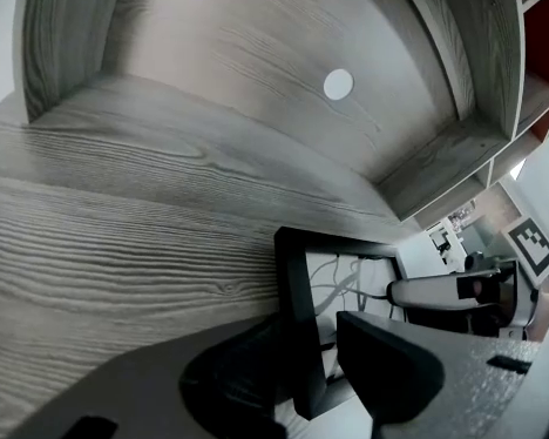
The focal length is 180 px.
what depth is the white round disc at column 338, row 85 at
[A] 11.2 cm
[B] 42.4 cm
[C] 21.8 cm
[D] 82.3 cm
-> C
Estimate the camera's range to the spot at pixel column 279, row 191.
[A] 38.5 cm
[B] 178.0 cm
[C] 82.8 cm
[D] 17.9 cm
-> D
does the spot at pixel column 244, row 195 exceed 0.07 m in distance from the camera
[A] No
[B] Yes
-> B
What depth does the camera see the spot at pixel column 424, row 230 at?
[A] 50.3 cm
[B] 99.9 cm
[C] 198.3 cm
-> A
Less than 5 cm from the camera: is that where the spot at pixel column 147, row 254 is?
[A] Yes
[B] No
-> B
